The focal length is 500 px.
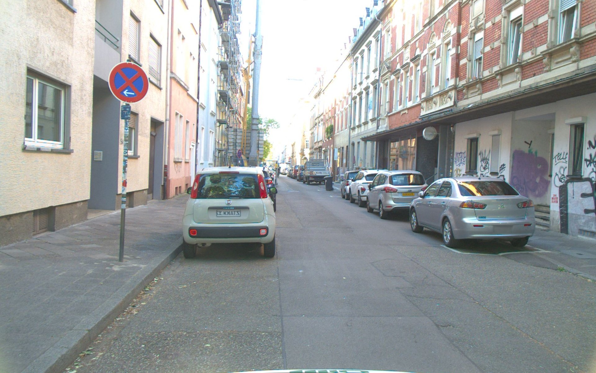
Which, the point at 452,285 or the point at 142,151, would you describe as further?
the point at 142,151

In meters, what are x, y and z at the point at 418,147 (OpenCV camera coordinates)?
(5.86, -1.72, 25.41)

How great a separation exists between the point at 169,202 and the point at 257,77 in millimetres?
22776

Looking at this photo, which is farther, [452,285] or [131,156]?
[131,156]

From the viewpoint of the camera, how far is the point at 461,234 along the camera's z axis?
10.6 metres

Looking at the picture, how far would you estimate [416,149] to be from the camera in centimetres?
2524

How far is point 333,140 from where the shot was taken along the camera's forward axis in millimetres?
60035

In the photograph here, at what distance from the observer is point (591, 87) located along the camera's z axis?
11.5 meters

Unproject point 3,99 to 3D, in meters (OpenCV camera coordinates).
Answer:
(-4.54, -1.21, 7.59)

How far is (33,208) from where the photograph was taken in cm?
866

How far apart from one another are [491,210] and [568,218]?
14.1 ft

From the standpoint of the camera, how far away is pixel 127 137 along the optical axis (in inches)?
575

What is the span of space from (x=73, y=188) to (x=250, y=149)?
1197 inches

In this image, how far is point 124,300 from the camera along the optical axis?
5.57 meters

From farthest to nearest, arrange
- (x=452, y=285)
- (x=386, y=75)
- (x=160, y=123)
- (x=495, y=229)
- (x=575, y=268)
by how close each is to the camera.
(x=386, y=75) → (x=160, y=123) → (x=495, y=229) → (x=575, y=268) → (x=452, y=285)

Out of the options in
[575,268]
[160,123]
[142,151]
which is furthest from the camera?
[160,123]

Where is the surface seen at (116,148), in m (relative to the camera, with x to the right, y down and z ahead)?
(-5.18, -0.94, 13.92)

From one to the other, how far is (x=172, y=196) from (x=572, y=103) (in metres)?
14.8

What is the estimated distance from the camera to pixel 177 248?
8.98 metres

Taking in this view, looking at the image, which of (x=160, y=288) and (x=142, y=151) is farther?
(x=142, y=151)

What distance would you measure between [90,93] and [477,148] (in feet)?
45.9

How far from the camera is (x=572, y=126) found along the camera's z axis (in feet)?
43.0

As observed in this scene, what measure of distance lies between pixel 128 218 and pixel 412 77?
19.6m
